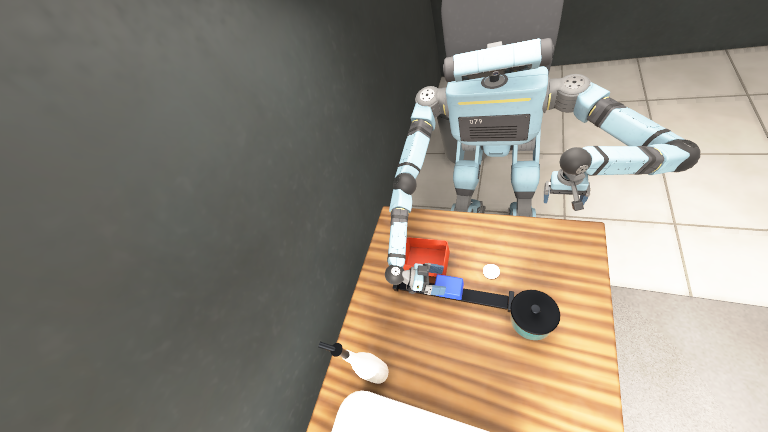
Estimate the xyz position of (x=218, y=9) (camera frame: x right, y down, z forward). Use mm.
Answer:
(-495, -618, 914)

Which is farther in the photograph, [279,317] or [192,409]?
[279,317]

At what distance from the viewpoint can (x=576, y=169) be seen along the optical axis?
0.845 m

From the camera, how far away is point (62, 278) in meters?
0.640

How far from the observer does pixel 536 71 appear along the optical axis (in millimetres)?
1188

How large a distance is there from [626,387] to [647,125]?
4.330 feet

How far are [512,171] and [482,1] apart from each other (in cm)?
83.8

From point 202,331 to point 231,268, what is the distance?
205mm

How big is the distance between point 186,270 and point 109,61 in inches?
21.46

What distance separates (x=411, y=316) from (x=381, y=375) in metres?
0.249

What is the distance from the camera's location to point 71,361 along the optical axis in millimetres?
664

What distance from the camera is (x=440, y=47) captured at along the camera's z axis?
320.0 cm

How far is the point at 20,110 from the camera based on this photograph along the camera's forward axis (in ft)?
1.863

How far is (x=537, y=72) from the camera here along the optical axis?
3.882 ft

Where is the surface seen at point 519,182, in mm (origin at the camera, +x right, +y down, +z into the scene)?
(727, -180, 1639)

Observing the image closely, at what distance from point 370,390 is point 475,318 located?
1.521 feet

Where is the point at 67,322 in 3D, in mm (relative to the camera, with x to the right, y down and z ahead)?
(-677, 228, 653)

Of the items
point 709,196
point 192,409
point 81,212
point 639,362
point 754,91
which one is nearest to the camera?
point 81,212

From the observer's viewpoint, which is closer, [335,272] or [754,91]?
[335,272]

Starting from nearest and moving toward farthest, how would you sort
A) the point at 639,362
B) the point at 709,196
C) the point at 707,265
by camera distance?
the point at 639,362 → the point at 707,265 → the point at 709,196

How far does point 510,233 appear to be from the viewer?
129.0cm

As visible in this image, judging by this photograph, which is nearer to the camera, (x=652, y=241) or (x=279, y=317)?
(x=279, y=317)

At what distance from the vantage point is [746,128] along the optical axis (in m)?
2.127
